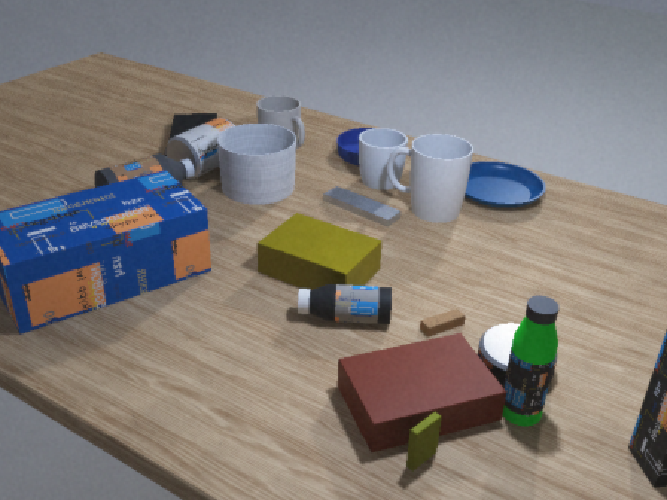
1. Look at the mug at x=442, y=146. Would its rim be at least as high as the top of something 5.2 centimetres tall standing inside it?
yes
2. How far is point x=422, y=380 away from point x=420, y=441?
8.1 centimetres
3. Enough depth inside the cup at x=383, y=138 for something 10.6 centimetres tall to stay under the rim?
no
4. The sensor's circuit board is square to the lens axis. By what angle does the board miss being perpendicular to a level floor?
33°
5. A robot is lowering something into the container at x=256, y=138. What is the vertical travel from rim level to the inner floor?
8.1 centimetres
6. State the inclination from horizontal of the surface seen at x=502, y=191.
0°
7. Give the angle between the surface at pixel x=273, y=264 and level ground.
90°
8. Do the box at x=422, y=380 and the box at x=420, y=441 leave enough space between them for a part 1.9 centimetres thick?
no
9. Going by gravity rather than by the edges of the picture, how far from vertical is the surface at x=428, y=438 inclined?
1°
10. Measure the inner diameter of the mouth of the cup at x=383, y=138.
7.1 centimetres
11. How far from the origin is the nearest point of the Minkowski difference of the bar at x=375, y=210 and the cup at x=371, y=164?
4.5 centimetres
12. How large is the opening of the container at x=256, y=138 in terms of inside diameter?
11.8 centimetres
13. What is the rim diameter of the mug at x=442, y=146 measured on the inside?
8.6 centimetres
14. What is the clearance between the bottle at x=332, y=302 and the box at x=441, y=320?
3.6 centimetres
